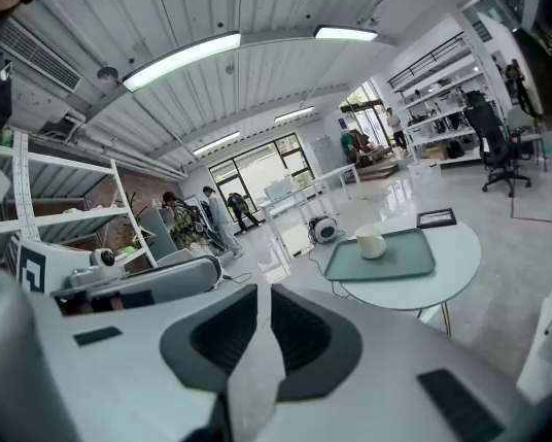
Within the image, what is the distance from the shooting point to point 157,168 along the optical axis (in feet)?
9.154

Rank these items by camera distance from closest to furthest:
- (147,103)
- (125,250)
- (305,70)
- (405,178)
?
(125,250), (147,103), (305,70), (405,178)

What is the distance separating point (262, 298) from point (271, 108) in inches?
149.71

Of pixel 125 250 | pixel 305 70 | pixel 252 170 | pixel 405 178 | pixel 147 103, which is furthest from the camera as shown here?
pixel 252 170

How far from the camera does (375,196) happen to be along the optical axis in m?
2.911

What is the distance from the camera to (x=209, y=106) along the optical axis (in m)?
2.292

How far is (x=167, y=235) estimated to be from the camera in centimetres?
194.2

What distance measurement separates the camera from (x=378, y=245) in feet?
1.502

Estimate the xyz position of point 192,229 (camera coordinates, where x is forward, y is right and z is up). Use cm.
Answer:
(231.3, -135.6, -15.1)

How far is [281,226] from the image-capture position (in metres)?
3.864

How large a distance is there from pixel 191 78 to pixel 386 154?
6.124 meters

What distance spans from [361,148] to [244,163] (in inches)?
170.34

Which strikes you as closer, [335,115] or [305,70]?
[305,70]

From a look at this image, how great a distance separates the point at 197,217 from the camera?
232.5 cm

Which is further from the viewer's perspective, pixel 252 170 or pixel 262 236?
pixel 252 170

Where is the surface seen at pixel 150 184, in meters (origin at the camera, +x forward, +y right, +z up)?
(2.829, -2.834, 0.783)

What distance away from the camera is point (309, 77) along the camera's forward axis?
2.624 m

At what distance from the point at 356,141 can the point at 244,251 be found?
548.0 centimetres

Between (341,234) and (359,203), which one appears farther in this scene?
(359,203)

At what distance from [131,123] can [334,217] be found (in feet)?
12.713

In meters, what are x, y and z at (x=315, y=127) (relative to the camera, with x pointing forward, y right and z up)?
(4.750, 1.417, 3.180)

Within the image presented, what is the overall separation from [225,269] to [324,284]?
6.306 ft

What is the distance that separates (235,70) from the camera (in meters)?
1.699
